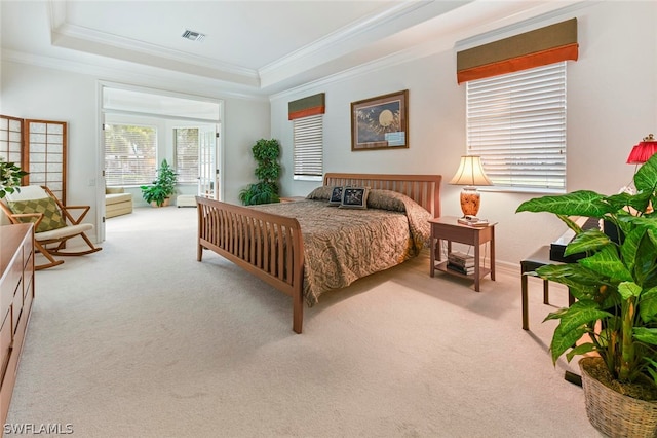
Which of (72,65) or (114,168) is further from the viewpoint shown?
(114,168)

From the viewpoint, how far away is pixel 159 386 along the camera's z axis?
1730 millimetres

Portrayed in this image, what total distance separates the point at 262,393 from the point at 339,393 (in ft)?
1.32

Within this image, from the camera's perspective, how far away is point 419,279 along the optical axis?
11.2ft

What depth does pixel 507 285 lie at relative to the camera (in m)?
3.18

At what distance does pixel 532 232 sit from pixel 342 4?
10.4ft

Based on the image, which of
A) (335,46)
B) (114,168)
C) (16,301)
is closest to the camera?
(16,301)

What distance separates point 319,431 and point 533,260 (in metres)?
1.82

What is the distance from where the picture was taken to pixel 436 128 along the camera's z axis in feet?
13.1

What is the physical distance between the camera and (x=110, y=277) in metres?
3.46

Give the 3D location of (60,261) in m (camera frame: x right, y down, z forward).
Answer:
(-3.22, 0.51, 3.86)

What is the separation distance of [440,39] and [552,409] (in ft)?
12.4

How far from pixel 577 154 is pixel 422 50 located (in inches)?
84.4

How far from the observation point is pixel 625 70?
2.72m

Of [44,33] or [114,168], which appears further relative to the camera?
[114,168]

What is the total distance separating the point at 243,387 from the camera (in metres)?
1.73

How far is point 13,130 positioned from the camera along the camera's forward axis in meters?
4.21

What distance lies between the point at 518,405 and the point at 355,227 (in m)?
1.78

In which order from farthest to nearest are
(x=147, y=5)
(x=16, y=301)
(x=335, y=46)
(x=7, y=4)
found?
(x=335, y=46) > (x=147, y=5) > (x=7, y=4) > (x=16, y=301)

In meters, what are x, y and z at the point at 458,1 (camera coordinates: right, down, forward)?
(1.23, -2.06, 3.05)

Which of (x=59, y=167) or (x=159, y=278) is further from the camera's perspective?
(x=59, y=167)

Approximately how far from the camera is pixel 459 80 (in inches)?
145

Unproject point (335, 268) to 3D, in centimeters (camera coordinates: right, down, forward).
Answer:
(6, 42, 268)
